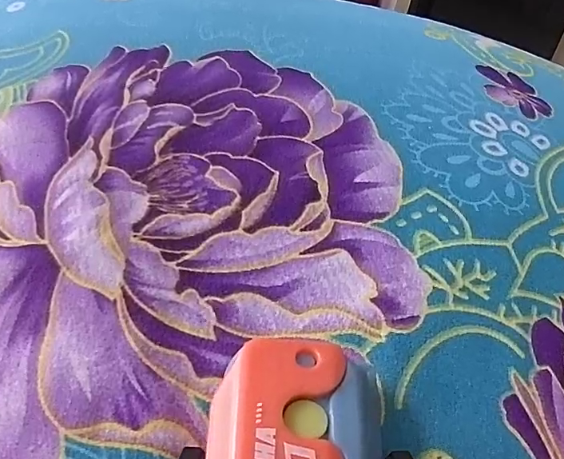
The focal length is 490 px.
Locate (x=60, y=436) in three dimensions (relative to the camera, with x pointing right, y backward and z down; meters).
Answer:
(-0.058, -0.109, 0.050)

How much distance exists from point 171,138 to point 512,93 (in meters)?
0.184

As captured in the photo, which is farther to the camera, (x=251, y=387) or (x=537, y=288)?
(x=537, y=288)

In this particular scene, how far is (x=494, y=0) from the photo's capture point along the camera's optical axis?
3.310 ft

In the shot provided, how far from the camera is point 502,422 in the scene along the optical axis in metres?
0.126

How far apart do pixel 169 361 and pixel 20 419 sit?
0.045 m

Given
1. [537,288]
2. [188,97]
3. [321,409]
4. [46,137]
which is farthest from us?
[188,97]

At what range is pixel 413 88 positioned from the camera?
23.4 cm

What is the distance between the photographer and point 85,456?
10.6 cm

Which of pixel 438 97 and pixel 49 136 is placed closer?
pixel 49 136

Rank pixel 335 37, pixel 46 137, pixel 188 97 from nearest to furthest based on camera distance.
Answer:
pixel 46 137 → pixel 188 97 → pixel 335 37

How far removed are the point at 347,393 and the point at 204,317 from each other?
0.047m

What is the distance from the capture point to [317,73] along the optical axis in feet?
0.765

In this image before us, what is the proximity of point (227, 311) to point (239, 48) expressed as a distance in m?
0.159

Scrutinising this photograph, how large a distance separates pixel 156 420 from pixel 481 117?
19.9 centimetres

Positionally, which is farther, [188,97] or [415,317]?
[188,97]

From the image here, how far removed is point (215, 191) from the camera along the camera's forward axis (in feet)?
0.567

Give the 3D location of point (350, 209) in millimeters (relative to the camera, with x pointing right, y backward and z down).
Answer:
(24, -174, -8)

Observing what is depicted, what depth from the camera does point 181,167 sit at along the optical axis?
0.180 metres

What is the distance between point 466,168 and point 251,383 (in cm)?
13.6

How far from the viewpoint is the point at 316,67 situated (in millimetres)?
237

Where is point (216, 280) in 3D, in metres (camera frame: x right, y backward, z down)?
(-0.020, -0.148, 0.015)

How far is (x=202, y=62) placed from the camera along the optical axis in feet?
0.763
